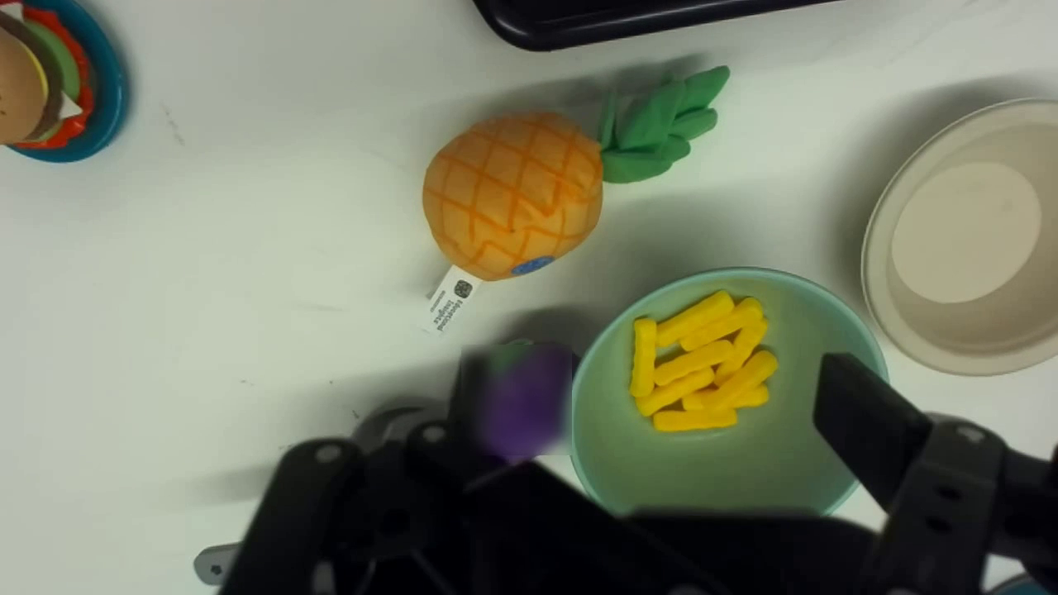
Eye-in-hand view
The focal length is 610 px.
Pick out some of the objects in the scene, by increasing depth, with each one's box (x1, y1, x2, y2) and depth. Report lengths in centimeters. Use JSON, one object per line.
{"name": "orange pineapple plush toy", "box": [423, 113, 603, 280], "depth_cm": 29.2}
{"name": "toy hamburger", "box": [0, 0, 125, 162], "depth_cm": 32.7}
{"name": "blue plate", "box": [9, 0, 128, 163], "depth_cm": 35.0}
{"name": "purple toy eggplant", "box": [475, 344, 575, 463], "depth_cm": 35.4}
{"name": "yellow toy french fry", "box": [679, 298, 763, 351], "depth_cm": 36.0}
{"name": "yellow toy french fry", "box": [657, 291, 735, 348], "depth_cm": 36.3}
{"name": "yellow toy french fry", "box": [716, 319, 768, 385], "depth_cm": 36.8}
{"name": "yellow toy french fry", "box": [630, 318, 657, 398], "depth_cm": 37.0}
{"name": "yellow toy french fry", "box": [654, 340, 734, 386], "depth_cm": 37.5}
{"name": "yellow toy french fry", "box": [706, 351, 778, 408], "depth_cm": 37.6}
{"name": "beige bowl", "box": [862, 100, 1058, 375], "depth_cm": 37.8}
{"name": "yellow toy french fry", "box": [682, 385, 770, 411], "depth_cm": 38.2}
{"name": "light green bowl", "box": [570, 268, 887, 514], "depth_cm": 38.4}
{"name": "yellow toy french fry", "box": [636, 368, 714, 416], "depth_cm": 39.0}
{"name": "yellow toy french fry", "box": [653, 409, 737, 432], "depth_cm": 39.5}

